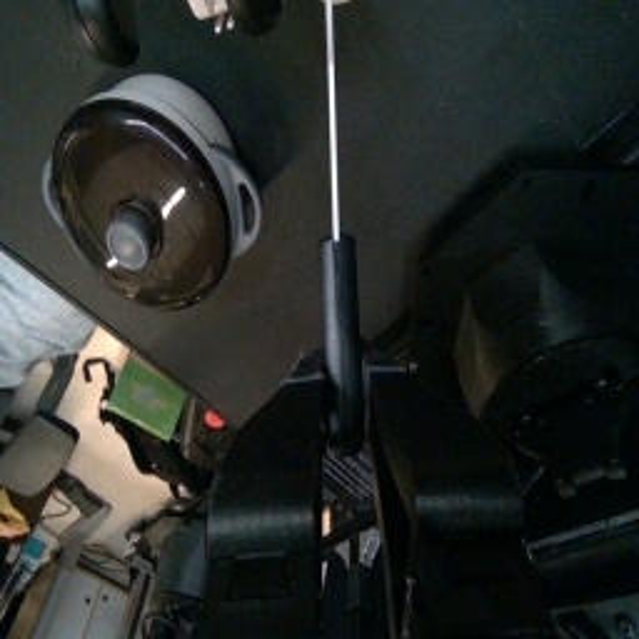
the spot at pixel (x=460, y=443) vs the spot at pixel (x=622, y=408) farther ... The spot at pixel (x=622, y=408)
sensor-to-dark lidded pot at (x=151, y=195) distance ... 9.3 in
direct distance the spot at pixel (x=580, y=283)–the dark lidded pot at (x=151, y=195) ... 10.6 in
range the spot at pixel (x=298, y=66) to the spot at pixel (x=580, y=118) ... 7.3 in
distance camera to the spot at pixel (x=580, y=118) ... 10.0 in
the spot at pixel (x=101, y=552) camera depth ... 88.1 in
distance the spot at pixel (x=622, y=408) to the spot at pixel (x=61, y=31) ... 15.6 in
the spot at pixel (x=61, y=31) depth ... 10.1 in
